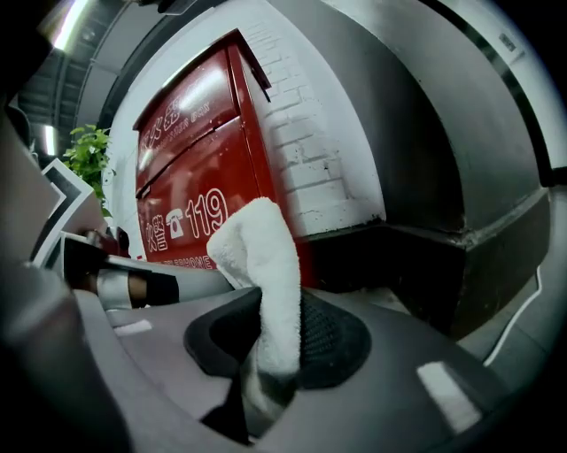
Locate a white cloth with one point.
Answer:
(264, 283)

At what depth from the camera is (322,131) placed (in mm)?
321

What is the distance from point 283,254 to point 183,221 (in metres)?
0.16

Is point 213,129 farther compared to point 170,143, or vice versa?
point 170,143

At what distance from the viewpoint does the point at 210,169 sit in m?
0.14

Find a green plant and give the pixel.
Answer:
(89, 159)

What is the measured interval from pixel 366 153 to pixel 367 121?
85 mm

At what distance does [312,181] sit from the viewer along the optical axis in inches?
13.50

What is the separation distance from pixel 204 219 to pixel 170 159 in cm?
12.4

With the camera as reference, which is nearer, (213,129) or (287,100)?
(213,129)

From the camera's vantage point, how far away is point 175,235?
16.7 cm

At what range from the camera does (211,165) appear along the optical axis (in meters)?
0.14

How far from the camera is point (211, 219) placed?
145 millimetres

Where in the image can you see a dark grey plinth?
(461, 257)

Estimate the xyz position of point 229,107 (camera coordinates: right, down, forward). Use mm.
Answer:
(-66, -141, 127)

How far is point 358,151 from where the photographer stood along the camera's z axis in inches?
11.70

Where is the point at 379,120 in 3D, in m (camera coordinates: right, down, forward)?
(0.183, -0.193, 0.184)

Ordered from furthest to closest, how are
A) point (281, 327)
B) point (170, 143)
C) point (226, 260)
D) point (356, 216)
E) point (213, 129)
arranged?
point (356, 216) → point (170, 143) → point (213, 129) → point (226, 260) → point (281, 327)

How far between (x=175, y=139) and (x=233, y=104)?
0.362ft

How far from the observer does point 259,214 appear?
0.10 m
